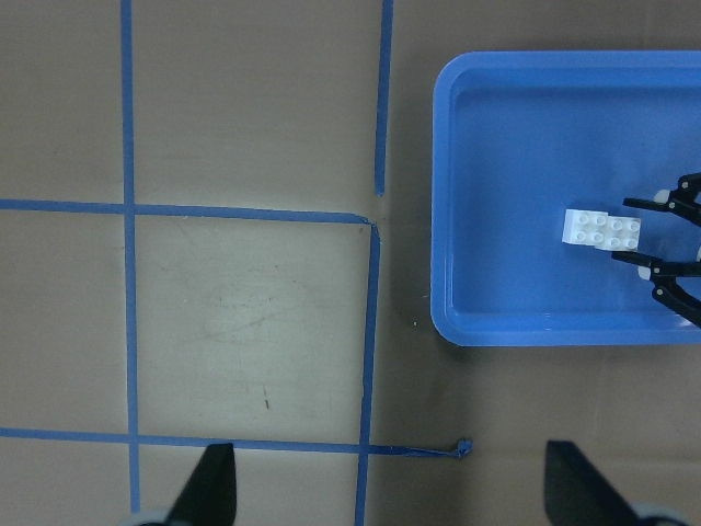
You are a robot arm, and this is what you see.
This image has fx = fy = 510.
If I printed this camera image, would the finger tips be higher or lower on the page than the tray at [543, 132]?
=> lower
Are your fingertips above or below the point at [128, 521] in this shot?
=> above
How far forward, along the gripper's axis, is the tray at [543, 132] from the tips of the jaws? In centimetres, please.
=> 34.1
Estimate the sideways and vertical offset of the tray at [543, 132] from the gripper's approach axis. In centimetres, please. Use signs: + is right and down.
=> (+16.5, -14.6)
